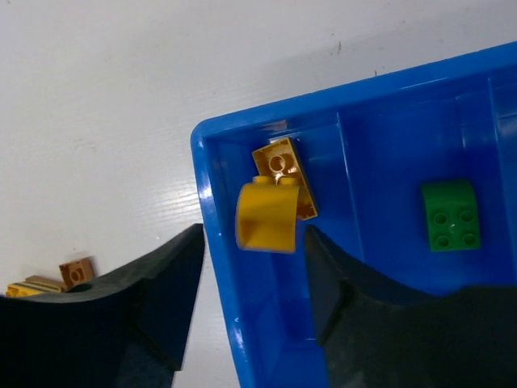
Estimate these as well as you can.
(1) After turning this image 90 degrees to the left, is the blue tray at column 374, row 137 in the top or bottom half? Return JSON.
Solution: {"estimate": "top"}
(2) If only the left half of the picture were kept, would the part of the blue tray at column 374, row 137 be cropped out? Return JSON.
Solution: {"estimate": "yes"}
